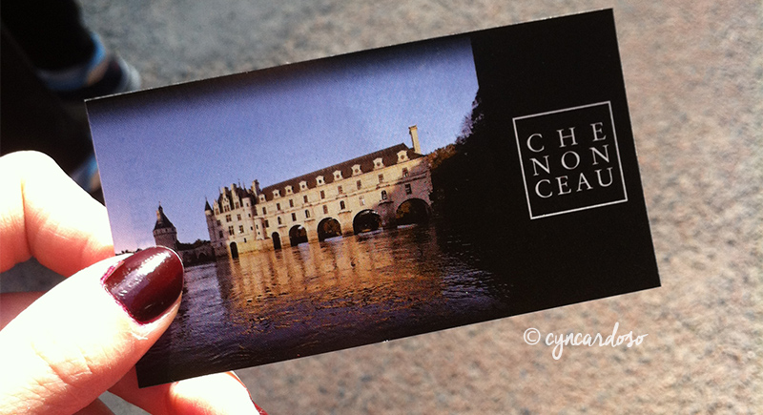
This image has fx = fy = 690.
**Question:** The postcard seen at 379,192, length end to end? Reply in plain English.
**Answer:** Physically, the postcard seen at 379,192 is about 9.8 cm in length.

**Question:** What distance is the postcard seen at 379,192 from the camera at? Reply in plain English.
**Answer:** Along the camera's viewing axis, the postcard seen at 379,192 is 12.8 cm out.

